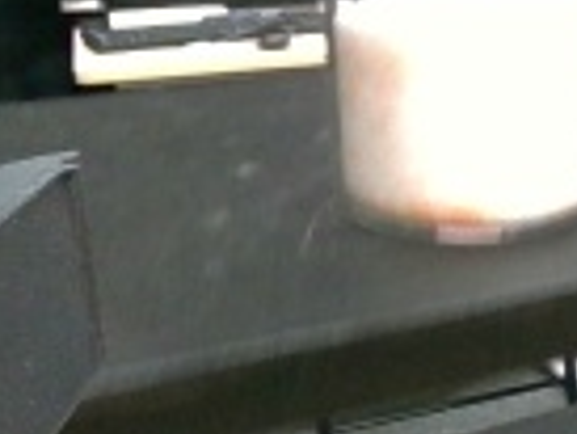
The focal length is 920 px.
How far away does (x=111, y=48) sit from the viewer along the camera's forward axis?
5.385 ft

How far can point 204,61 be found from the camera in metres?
1.560

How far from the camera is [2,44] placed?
2106 millimetres

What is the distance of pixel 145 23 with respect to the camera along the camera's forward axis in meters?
1.815

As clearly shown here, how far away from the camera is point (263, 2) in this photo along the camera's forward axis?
2094 mm

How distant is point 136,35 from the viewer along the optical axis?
5.587 ft
